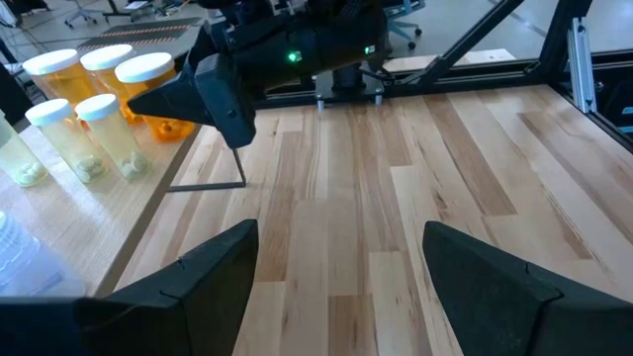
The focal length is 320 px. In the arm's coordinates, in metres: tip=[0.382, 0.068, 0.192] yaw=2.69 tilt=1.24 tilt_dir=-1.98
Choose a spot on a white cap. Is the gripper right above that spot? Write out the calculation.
White cap: pixel (145, 67)
Spot straight below the gripper: below the picture
Error right in the picture ≈ -0.142 m
Error up in the picture ≈ 0.172 m
Picture right, in the arm's axes = (cos(yaw), sin(yaw)) = (cos(2.69), sin(2.69)) = (-0.900, 0.436)
Picture up, in the arm's axes = (-sin(yaw), cos(yaw)) = (-0.436, -0.900)
Move = error right × picture right + error up × picture up = -0.142 × (-0.900, 0.436) + 0.172 × (-0.436, -0.900) = (0.053, -0.217) m
Target = tip + move = (0.382, 0.068) + (0.053, -0.217) = (0.435, -0.149) m
Distance to move = √(0.053² + (-0.217)²) = 0.223 m
Lined up (within 0.02 m)? 0.223 ≥ 0.02, so no
